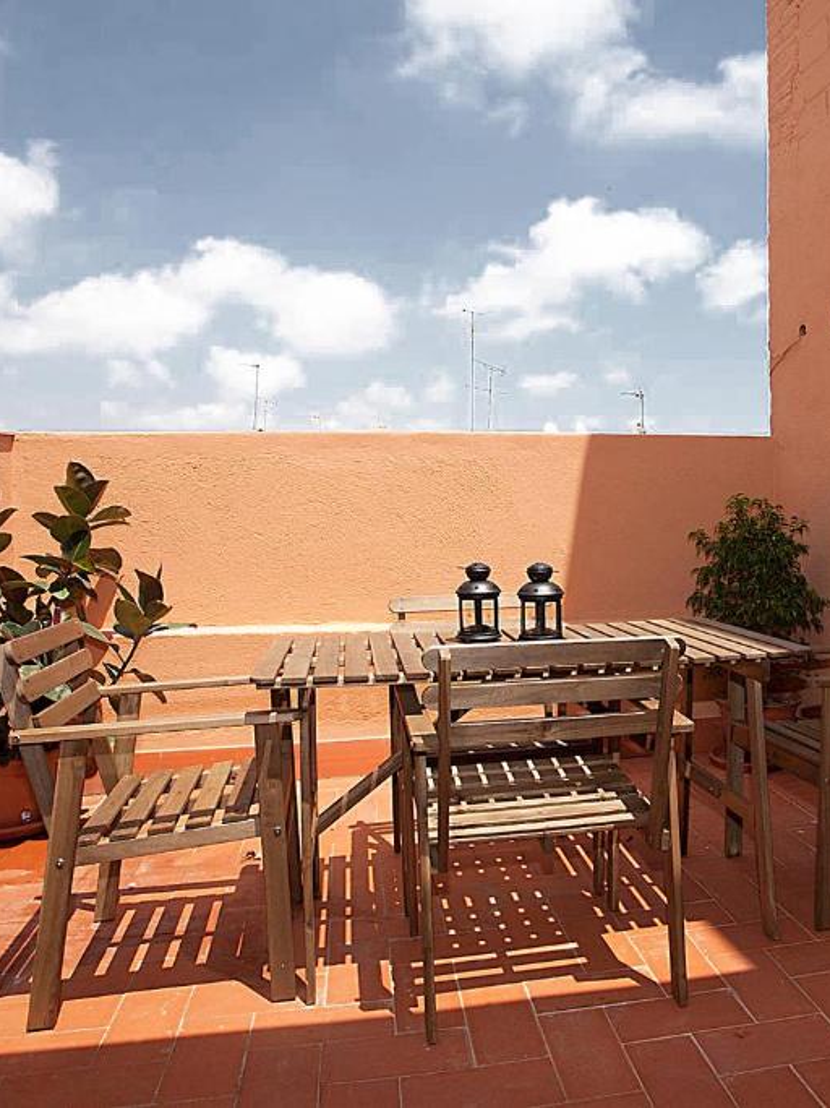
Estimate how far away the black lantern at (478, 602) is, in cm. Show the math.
Edge pixels: (477, 561), (479, 642)
Physical span ~ 25.6 cm
Span in the image = sqrt((479 - 477)**2 + (642 - 561)**2) = 81 px
Focal length ~ 860 px
Depth = focal length * physical span / span in the image = 860 * 25.6 / 81 = 271.8 cm
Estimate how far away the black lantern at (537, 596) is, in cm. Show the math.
Edge pixels: (540, 561), (540, 639)
Physical span ~ 23.9 cm
Span in the image = 639 - 561 = 78 px
Depth = focal length * physical span / span in the image = 860 * 23.9 / 78 = 263.5 cm
